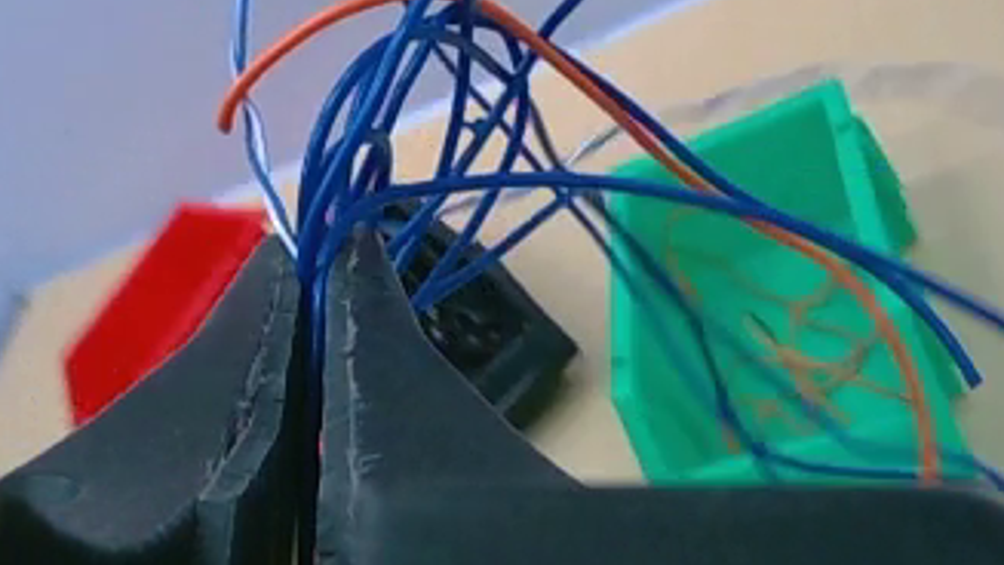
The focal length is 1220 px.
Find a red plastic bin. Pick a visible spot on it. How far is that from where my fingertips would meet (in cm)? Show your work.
Where the fingertips would meet: pixel (322, 264), depth ≈ 14.9 cm
Red plastic bin: pixel (191, 259), depth ≈ 87.2 cm
Ahead = object depth - fingertip depth = 87.2 - 14.9 = 72.3 cm
Right of the fingertips ≈ -11.9 cm
Down from the fingertips ≈ 9.0 cm
Straight-line distance = √(ahead² + right² + down²) = √(72.3² + (-11.9)² + 9.0²) = 73.8 cm
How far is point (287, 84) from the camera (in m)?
0.94
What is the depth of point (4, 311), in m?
1.17
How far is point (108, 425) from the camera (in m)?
0.09
